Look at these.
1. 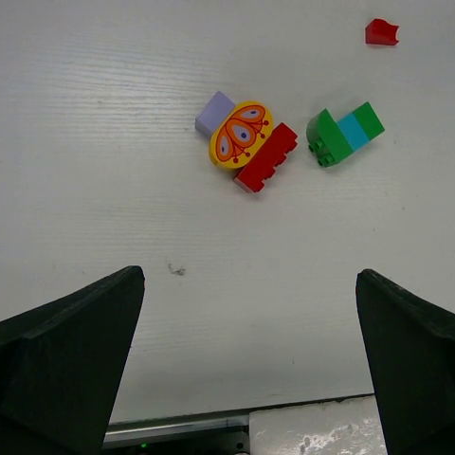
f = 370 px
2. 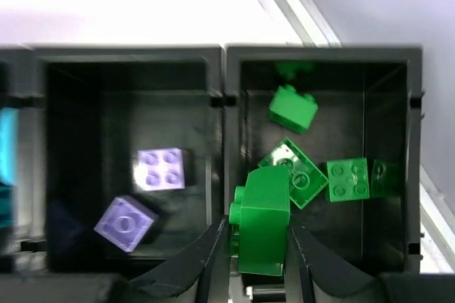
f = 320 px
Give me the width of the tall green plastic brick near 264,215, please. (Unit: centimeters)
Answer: ~2.4 centimeters
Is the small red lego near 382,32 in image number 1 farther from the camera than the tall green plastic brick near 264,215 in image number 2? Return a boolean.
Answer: true
